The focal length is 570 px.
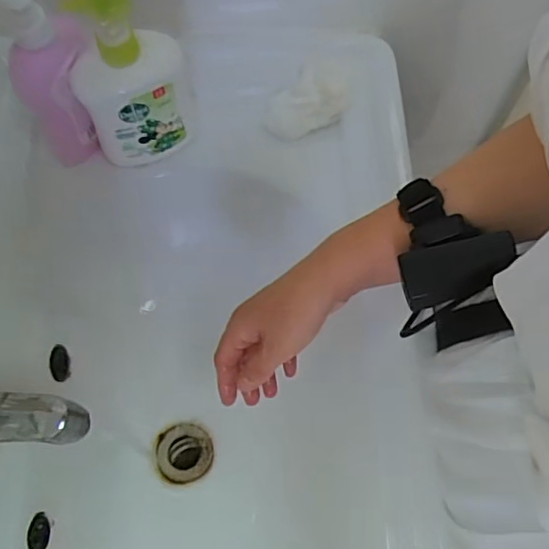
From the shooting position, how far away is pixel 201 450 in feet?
1.954

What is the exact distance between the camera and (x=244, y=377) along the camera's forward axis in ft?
1.399

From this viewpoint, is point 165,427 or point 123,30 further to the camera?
point 165,427

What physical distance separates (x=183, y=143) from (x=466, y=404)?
0.370 metres

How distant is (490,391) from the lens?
0.330m

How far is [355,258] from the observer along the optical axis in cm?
37.6

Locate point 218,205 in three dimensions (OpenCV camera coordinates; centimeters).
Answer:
(-5.5, -6.8, 57.0)

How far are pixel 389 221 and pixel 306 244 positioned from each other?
0.705 ft

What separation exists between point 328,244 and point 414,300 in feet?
0.260

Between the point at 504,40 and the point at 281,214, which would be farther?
the point at 504,40

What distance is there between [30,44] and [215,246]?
237 mm

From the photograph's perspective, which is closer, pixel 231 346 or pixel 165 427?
pixel 231 346

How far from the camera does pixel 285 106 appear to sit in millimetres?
563

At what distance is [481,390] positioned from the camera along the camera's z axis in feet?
1.107

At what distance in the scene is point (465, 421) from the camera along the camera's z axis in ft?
1.145

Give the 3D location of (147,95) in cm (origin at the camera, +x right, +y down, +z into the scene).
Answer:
(-10.4, -14.7, 47.9)

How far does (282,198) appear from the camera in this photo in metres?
0.579

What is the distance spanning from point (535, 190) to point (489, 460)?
163 mm

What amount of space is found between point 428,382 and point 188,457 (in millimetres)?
305

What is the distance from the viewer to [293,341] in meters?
0.393

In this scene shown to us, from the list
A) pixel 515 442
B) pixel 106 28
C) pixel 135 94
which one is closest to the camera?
pixel 515 442

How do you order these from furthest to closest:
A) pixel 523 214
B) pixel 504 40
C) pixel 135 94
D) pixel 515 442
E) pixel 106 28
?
pixel 504 40
pixel 135 94
pixel 106 28
pixel 523 214
pixel 515 442

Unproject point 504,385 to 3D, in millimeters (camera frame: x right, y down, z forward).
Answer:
(131, 63, 321)
